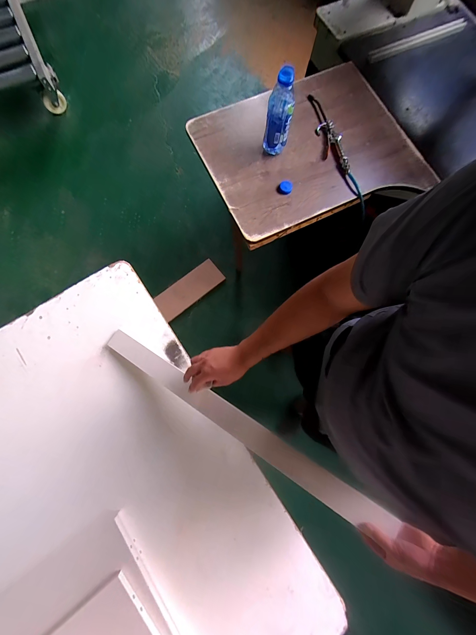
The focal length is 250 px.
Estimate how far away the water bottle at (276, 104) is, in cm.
67.7
